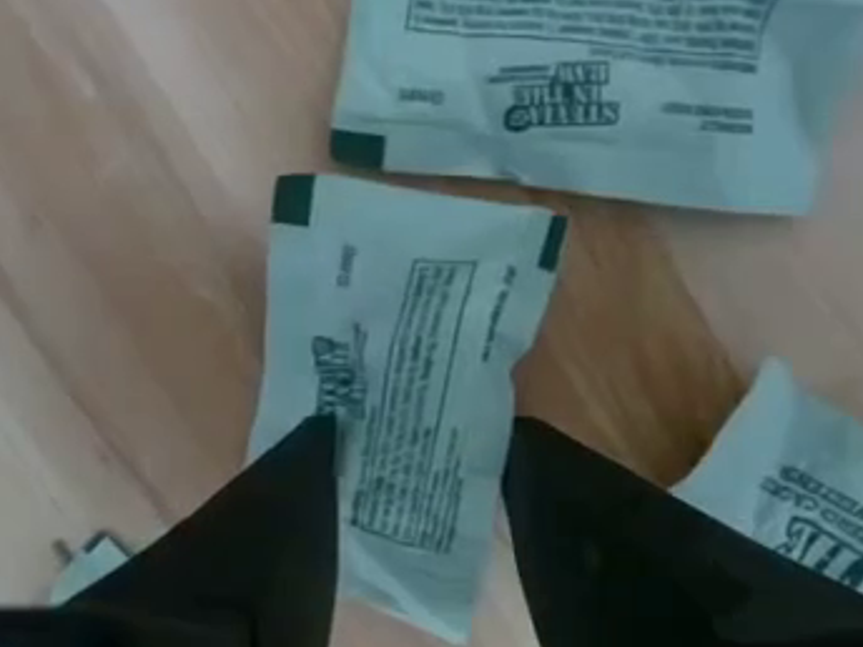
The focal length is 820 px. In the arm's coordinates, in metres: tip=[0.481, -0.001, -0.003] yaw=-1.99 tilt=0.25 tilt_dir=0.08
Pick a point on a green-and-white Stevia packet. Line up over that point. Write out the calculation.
Green-and-white Stevia packet: at (410, 272)
Spot straight below the gripper: (432, 454)
Gap right in the image: about -0.002 m
Gap up in the image: about 0.025 m
Image right, in the arm's axes = (cos(yaw), sin(yaw)) = (cos(-1.99), sin(-1.99)) = (-0.407, -0.913)
Image up, in the arm's axes = (-sin(yaw), cos(yaw)) = (0.913, -0.407)
Move = gap right * image right + gap up * image up = -0.002 * (-0.407, -0.913) + 0.025 * (0.913, -0.407) = (0.024, -0.008) m
Goal = tip + move = (0.481, -0.001) + (0.024, -0.008) = (0.505, -0.009) m
Distance to move = sqrt(0.024^2 + (-0.008)^2) = 0.025 m
Lined up already (within 0.02 m)? 0.025 >= 0.02, so no
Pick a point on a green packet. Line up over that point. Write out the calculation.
Green packet: at (610, 46)
Spot straight below the gripper: (432, 454)
Gap right in the image: about 0.020 m
Gap up in the image: about 0.051 m
Image right, in the arm's axes = (cos(yaw), sin(yaw)) = (cos(-1.99), sin(-1.99)) = (-0.407, -0.913)
Image up, in the arm's axes = (-sin(yaw), cos(yaw)) = (0.913, -0.407)
Move = gap right * image right + gap up * image up = 0.020 * (-0.407, -0.913) + 0.051 * (0.913, -0.407) = (0.038, -0.039) m
Goal = tip + move = (0.481, -0.001) + (0.038, -0.039) = (0.519, -0.040) m
Distance to move = sqrt(0.038^2 + (-0.039)^2) = 0.054 m
Lined up already (within 0.02 m)? 0.054 >= 0.02, so no
